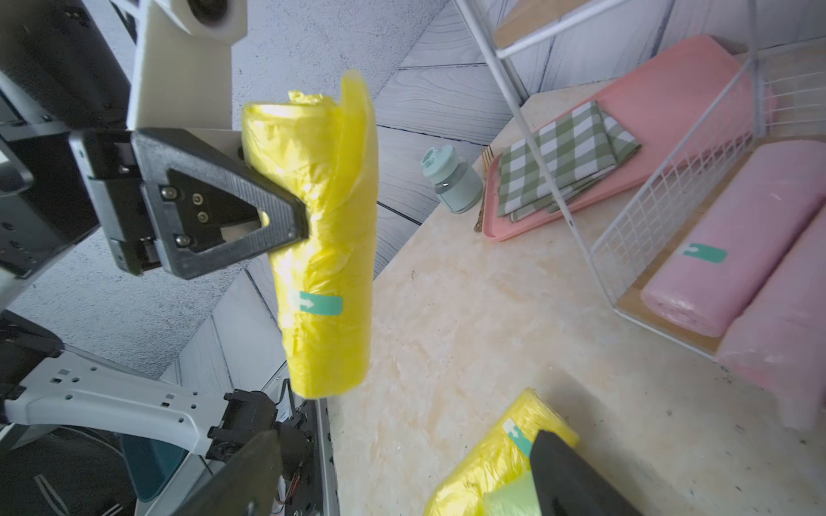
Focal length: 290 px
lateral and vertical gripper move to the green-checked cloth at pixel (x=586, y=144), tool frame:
Right by 0.235 m, then up by 0.060 m.
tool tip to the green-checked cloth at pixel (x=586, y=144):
0.431 m.
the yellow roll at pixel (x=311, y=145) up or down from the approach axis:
Up.
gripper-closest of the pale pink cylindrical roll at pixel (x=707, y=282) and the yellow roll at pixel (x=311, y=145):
The yellow roll.
